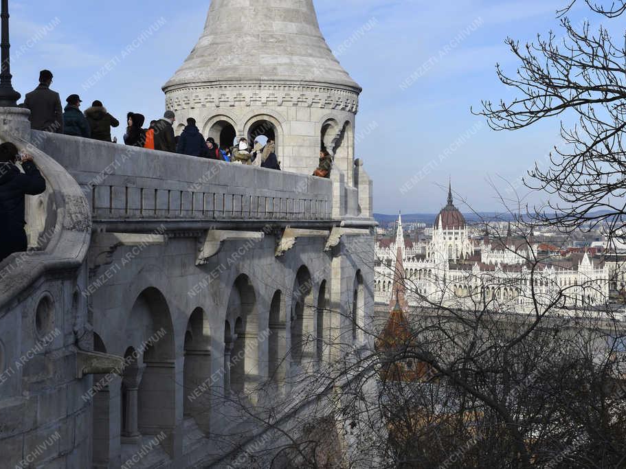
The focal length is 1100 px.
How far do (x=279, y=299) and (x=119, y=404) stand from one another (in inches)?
289

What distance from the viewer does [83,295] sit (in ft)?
33.2

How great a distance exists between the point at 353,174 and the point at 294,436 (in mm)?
8886

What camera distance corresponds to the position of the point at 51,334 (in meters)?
8.79

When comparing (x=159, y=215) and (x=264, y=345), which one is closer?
(x=159, y=215)

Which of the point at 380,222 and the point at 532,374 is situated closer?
the point at 532,374

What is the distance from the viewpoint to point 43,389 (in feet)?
28.3

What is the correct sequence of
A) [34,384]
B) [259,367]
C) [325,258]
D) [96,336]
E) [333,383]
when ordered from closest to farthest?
[34,384] < [333,383] < [96,336] < [259,367] < [325,258]

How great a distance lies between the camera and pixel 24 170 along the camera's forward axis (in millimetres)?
9365

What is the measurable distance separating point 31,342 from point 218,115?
52.8 feet

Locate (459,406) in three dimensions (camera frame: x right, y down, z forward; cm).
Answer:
(135, 158, 1012)

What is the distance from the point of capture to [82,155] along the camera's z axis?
1156cm

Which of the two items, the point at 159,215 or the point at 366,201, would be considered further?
the point at 366,201

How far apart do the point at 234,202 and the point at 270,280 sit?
112 inches

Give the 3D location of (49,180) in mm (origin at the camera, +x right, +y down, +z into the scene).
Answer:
(-2295, -473, 9606)

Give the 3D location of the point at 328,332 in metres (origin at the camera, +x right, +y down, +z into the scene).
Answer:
(0.33, 2.13, 24.03)

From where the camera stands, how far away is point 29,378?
27.7 ft

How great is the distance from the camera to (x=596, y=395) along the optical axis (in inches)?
381

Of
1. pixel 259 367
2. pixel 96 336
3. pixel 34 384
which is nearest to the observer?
pixel 34 384

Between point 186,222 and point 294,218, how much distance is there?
573 centimetres

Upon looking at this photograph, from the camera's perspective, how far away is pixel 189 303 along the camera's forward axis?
15181 millimetres

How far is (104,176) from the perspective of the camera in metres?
12.1

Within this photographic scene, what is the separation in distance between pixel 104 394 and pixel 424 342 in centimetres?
428
